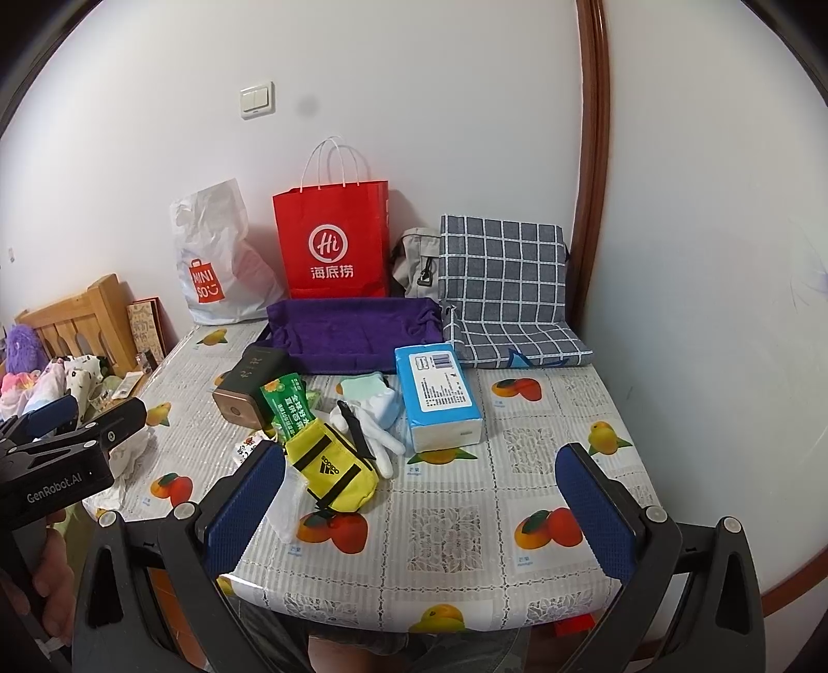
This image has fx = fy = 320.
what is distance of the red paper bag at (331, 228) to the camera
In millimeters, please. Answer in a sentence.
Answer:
From where the picture was taken, the red paper bag at (331, 228) is about 601 millimeters away.
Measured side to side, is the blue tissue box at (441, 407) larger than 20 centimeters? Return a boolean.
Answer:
False
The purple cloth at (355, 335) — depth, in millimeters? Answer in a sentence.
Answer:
The estimated depth of the purple cloth at (355, 335) from the camera is 612 millimeters.
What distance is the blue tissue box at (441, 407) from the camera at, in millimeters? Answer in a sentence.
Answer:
The camera is separated from the blue tissue box at (441, 407) by 386 millimeters.
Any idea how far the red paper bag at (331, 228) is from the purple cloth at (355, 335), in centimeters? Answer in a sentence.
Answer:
A string stretched from the red paper bag at (331, 228) to the purple cloth at (355, 335) would measure 22.8 centimeters.
